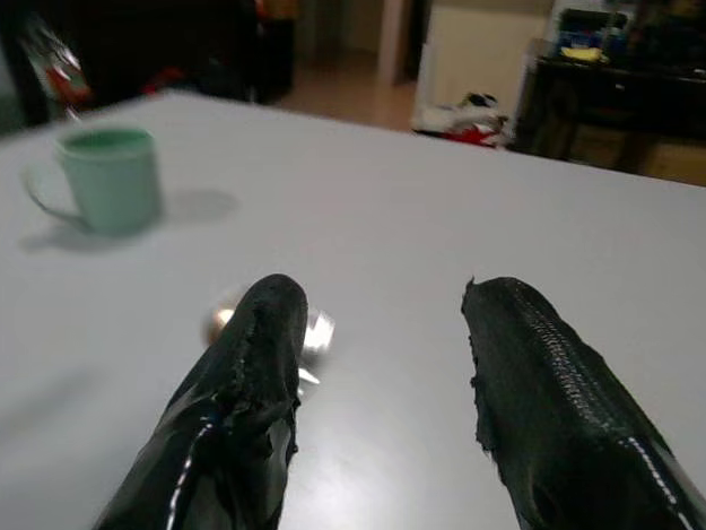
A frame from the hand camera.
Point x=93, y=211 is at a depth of 41cm.
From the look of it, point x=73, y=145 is 42cm from the camera.
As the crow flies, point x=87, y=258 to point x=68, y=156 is 9cm.
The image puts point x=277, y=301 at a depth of 9cm.
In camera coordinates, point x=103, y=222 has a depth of 41cm.
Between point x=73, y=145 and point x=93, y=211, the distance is 7cm.
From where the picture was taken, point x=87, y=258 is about 39cm away.
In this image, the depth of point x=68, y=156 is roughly 38cm.
